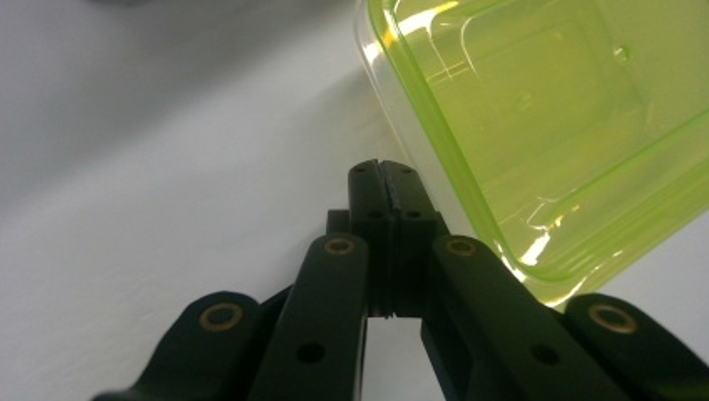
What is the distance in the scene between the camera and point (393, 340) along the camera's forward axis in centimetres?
13.7

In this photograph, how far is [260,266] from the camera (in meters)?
0.129

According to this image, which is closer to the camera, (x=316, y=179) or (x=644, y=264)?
(x=316, y=179)

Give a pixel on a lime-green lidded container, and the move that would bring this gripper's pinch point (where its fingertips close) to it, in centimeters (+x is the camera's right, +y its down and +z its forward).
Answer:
(542, 126), offset (7.9, -2.9, 5.3)

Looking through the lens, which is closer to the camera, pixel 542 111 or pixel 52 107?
pixel 52 107

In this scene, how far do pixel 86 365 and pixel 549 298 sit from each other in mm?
173

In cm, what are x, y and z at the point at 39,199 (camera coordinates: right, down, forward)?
(-10.0, 0.0, 11.4)

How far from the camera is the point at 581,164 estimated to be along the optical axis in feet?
0.540

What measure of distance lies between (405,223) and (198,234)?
7.7 centimetres

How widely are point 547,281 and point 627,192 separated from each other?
6.2cm

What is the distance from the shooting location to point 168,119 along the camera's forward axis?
0.125m

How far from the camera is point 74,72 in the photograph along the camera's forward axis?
11.9 cm

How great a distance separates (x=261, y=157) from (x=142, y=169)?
0.129 feet

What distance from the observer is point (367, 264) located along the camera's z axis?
2.90 inches

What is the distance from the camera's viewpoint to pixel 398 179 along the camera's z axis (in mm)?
106

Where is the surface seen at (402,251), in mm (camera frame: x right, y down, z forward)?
(11, 12, 86)

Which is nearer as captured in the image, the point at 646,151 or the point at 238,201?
the point at 238,201

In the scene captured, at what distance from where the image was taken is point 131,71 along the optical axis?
123 mm
